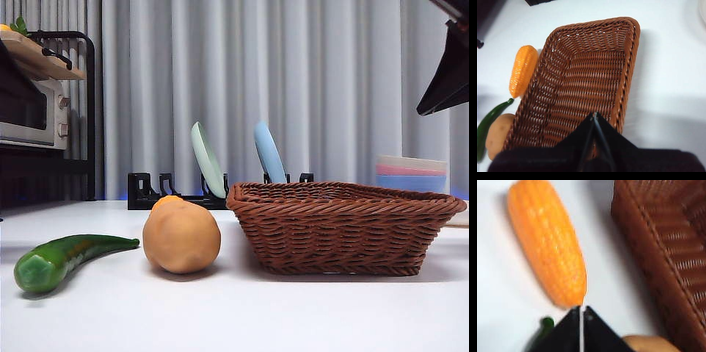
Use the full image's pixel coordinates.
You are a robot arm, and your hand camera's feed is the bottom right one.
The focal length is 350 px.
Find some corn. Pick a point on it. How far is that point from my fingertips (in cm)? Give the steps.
Where the fingertips would meet: pixel (581, 318), depth ≈ 13.3 cm
Corn: pixel (546, 239), depth ≈ 31.5 cm
Ahead = object depth − fingertip depth = 31.5 − 13.3 = 18.2 cm
Right of the fingertips ≈ -3.1 cm
Down from the fingertips ≈ -3.4 cm
Total distance = √(ahead² + right² + down²) = √(18.2² + (-3.1)² + (-3.4)²) = 18.8 cm
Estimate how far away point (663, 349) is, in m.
0.29
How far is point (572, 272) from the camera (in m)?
0.31
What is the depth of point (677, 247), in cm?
45.8
